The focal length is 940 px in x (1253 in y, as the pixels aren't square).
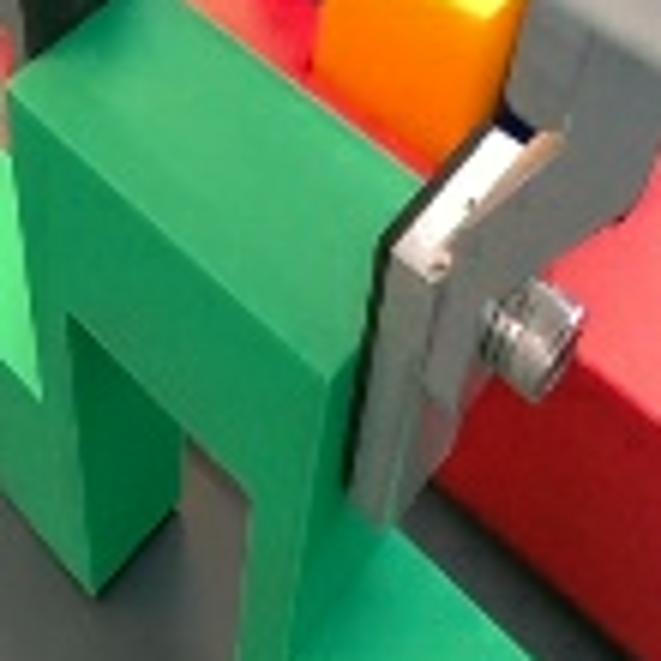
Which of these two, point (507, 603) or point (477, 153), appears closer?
point (477, 153)

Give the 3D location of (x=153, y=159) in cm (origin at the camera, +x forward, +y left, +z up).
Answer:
(13.6, 2.6, 1.8)

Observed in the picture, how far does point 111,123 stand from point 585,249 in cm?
11.0

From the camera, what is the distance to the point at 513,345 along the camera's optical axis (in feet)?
0.374

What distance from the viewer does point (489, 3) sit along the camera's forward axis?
19.8 cm

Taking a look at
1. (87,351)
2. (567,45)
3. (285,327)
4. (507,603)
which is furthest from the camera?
(507,603)

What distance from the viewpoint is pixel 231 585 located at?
0.215 metres

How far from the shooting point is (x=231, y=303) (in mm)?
125

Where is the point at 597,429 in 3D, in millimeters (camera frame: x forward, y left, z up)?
(197, -52, -15)

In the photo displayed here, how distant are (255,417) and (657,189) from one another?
0.124m

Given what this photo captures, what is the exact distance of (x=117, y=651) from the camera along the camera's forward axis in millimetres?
201

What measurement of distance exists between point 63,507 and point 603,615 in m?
0.122

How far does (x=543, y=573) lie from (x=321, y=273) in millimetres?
127

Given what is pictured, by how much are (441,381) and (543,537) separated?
11.0 cm

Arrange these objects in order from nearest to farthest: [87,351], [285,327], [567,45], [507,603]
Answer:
1. [567,45]
2. [285,327]
3. [87,351]
4. [507,603]

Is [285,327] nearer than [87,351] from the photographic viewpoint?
Yes

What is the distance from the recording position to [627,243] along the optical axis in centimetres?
21.1

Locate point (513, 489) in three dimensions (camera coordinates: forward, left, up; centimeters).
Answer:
(21.8, -4.1, -2.7)

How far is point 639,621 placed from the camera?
21.2cm

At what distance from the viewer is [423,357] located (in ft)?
0.383

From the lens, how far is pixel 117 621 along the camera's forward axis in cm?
20.5

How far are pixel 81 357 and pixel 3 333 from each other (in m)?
0.029
